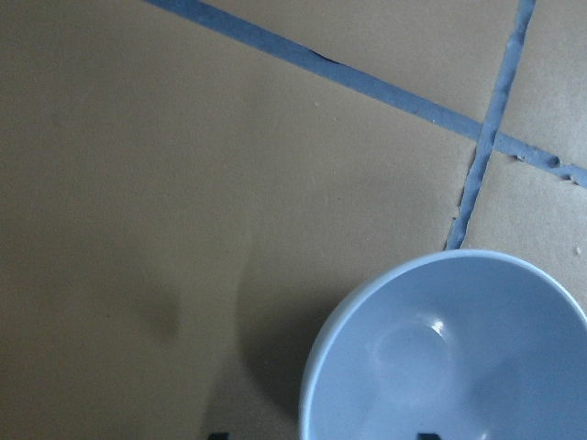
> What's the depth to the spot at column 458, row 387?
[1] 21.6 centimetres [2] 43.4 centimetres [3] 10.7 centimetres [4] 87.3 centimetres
1
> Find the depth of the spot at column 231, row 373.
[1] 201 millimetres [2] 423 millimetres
1
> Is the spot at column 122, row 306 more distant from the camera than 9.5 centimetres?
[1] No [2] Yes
2
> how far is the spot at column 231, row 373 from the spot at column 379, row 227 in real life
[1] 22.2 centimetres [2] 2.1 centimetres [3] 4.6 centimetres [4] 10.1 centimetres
4
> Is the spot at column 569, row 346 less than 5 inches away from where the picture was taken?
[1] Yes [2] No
2
